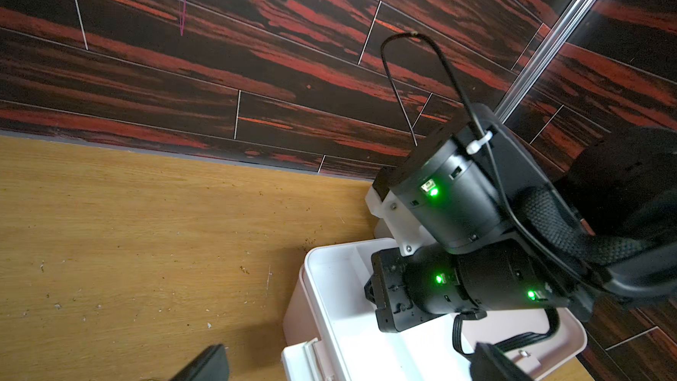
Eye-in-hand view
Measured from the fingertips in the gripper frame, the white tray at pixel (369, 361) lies 24 mm right, 149 mm down and 102 mm forward.
